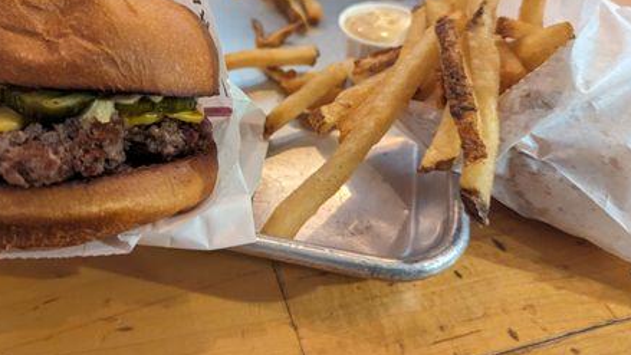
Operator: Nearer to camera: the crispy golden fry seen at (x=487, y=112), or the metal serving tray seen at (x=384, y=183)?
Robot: The crispy golden fry is closer.
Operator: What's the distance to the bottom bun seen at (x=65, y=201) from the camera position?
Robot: Somewhere near 32.2 cm.
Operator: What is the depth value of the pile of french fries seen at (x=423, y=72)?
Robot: The depth is 37.6 cm.
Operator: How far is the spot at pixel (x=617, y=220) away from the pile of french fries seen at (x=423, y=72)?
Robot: Around 9.7 cm.
